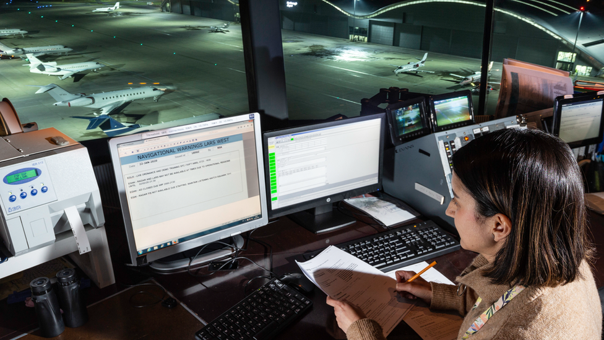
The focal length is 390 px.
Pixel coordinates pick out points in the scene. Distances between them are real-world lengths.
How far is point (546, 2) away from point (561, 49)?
47 cm

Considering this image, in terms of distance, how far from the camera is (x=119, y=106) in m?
2.74

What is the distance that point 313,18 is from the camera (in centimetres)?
321

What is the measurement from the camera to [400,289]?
119cm

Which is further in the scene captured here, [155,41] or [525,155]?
[155,41]

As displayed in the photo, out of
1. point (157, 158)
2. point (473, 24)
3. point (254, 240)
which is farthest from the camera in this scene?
point (473, 24)

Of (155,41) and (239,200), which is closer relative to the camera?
(239,200)

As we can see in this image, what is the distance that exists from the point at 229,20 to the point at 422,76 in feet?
12.8

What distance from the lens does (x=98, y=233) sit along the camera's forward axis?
1.18 metres

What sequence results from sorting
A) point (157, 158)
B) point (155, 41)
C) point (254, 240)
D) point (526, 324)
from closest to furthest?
1. point (526, 324)
2. point (157, 158)
3. point (254, 240)
4. point (155, 41)

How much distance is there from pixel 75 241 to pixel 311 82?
329 centimetres

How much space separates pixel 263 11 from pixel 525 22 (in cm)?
263

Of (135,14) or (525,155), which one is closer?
(525,155)

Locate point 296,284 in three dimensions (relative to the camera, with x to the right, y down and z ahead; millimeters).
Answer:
(-16, 359, 1226)

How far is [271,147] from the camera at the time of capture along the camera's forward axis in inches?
55.2

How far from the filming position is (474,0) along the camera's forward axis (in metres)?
4.11

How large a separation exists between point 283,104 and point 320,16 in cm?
139

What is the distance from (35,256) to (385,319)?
995 mm

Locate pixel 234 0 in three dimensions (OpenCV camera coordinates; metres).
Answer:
(-0.42, -1.05, 2.43)

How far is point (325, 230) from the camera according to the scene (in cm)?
157

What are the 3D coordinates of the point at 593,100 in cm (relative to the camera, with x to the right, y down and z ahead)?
(156, -37, 209)

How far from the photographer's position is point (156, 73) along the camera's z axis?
2869 millimetres

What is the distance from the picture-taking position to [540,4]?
364cm
